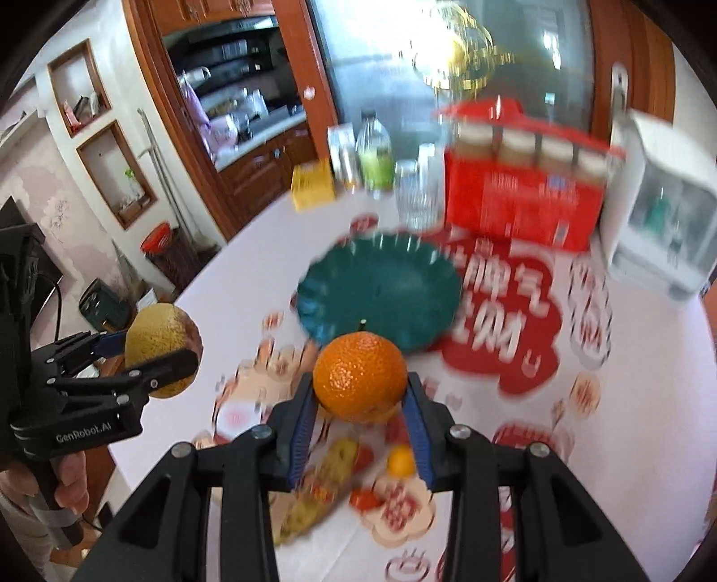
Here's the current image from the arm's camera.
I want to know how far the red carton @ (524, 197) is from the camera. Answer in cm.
Its depth is about 34.8 centimeters.
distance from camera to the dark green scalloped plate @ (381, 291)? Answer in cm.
That's 40.3 centimeters.
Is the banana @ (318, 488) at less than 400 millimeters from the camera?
Yes.
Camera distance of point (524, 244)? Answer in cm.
Around 42.0 centimeters.
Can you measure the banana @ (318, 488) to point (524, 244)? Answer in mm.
487 millimeters
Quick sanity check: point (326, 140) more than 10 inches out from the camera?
Yes.
